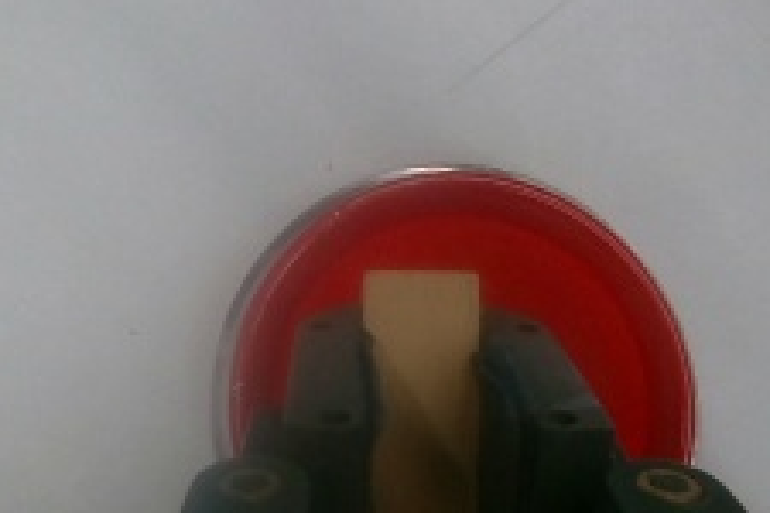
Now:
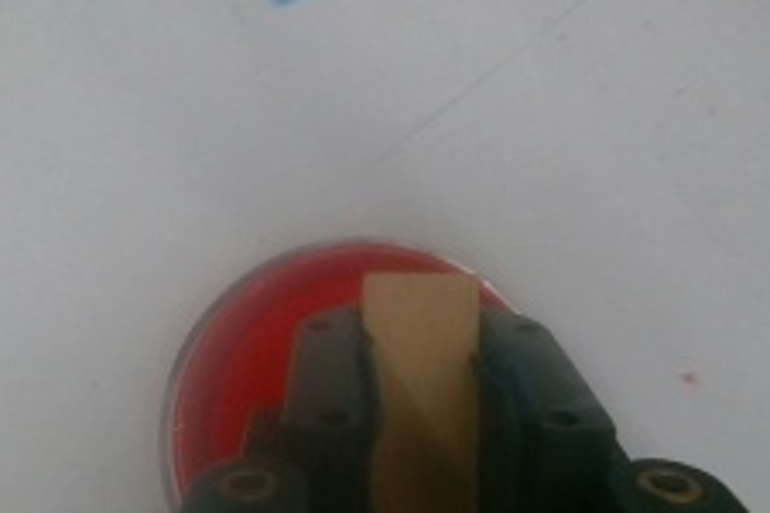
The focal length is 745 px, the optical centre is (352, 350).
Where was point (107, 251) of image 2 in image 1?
[149, 173]
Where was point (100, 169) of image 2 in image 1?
[141, 74]
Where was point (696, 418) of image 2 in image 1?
out of view
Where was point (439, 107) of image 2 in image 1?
[541, 14]
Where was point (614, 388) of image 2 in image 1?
[733, 353]
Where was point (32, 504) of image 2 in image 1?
[60, 470]
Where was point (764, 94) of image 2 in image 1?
out of view
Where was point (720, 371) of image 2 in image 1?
out of view
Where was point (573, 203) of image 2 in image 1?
[693, 134]
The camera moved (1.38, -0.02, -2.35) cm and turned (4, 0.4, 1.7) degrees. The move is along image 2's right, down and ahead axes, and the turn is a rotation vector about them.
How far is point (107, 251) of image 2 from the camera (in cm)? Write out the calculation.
Match in image 1: (149, 173)
Lens distortion: small
With the camera's turn undone = (149, 173) rotated by (-4, -0.4, -1.7) degrees = (142, 233)
Disparity in x = 142 - 107 = 35 px
Pixels from centre = 142 - 352 = -210 px
Depth = (focal length * move right - pixels from centre * move ahead) / disparity = (745 * 1.38 - (-210) * (-2.35)) / 35 = (1028.1 - 493.5) / 35 = 534.6 / 35 = 15.3 cm
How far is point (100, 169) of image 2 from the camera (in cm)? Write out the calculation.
Match in image 1: (141, 74)
Lens distortion: small
With the camera's turn undone = (141, 74) rotated by (-4, -0.4, -1.7) degrees = (133, 138)
Disparity in x = 133 - 100 = 33 px
Pixels from centre = 133 - 352 = -219 px
Depth = (focal length * move right - pixels from centre * move ahead) / disparity = (745 * 1.38 - (-219) * (-2.35)) / 33 = (1028.1 - 514.65) / 33 = 513.45 / 33 = 15.6 cm
